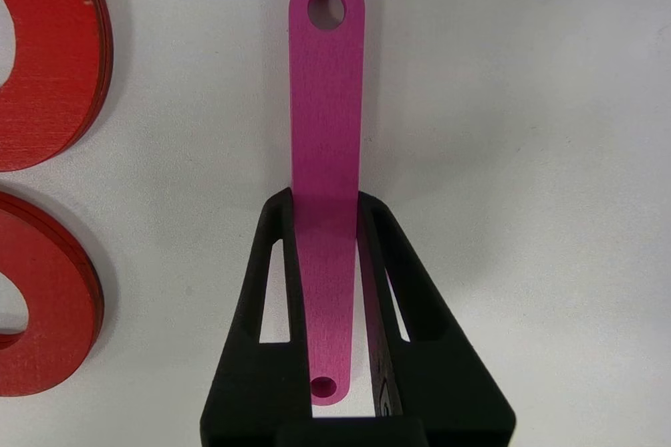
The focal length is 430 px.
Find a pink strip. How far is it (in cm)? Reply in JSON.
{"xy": [327, 51], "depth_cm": 9.7}
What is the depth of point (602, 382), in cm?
15.1
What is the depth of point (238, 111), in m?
0.12
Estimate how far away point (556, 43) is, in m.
0.11
